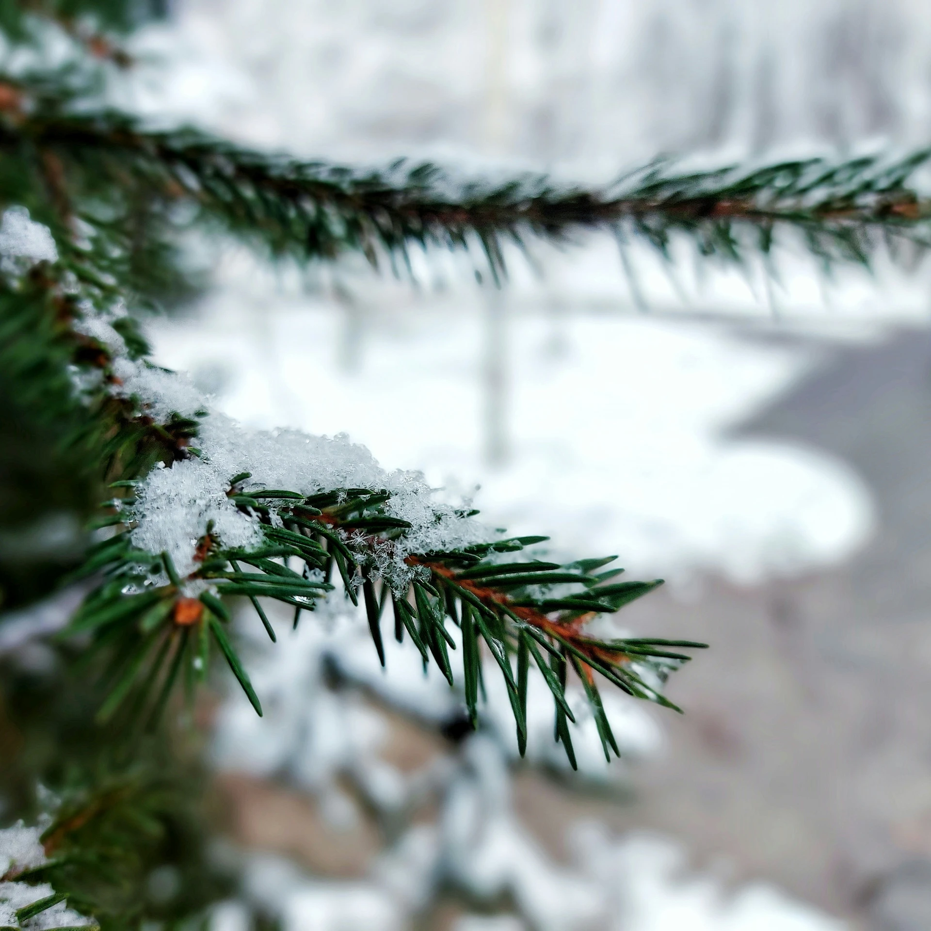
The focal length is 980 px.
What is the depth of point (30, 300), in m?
0.207
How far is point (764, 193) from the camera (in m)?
0.196
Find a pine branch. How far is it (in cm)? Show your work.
Position in the image: (358, 554)
Endpoints: (97, 591), (698, 647)
Size in the image = sqrt((698 - 97)^2 + (647 - 591)^2) = 604 px
True size ≈ 9.0 cm
Depth = focal length * true size / size in the image = 980 * 9.0 / 604 = 14.6 cm
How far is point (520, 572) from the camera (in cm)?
14.9
